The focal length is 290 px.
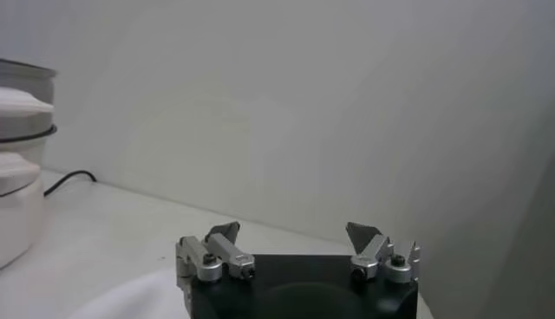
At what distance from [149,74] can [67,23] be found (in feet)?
0.675

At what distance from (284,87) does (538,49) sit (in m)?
0.414

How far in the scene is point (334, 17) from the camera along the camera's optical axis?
0.496 metres

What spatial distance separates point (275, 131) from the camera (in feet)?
1.773

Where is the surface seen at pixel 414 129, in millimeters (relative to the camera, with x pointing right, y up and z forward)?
(236, 59, 504)

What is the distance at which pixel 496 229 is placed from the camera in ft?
1.678

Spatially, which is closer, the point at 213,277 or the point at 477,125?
the point at 213,277

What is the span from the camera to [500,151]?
49.0 centimetres

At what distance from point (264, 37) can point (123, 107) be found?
1.045 ft

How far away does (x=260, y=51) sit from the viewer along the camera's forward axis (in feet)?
1.716

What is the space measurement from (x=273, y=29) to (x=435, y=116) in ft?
1.063

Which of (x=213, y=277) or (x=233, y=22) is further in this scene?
(x=233, y=22)

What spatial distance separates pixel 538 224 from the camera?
19.70 inches

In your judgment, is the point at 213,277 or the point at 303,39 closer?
the point at 213,277

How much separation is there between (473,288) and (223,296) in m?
0.587

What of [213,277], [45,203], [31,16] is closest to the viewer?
[213,277]

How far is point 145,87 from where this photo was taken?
22.55 inches

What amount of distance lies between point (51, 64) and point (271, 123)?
48.8 centimetres

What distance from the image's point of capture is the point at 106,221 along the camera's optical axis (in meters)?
0.453

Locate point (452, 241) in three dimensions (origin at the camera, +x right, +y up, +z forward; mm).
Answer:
(316, -145, 526)

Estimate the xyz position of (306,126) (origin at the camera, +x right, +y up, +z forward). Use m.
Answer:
(0.047, 0.068, 0.530)

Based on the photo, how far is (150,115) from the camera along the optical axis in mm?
574

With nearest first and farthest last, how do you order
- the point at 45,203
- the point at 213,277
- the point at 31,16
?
the point at 213,277, the point at 45,203, the point at 31,16
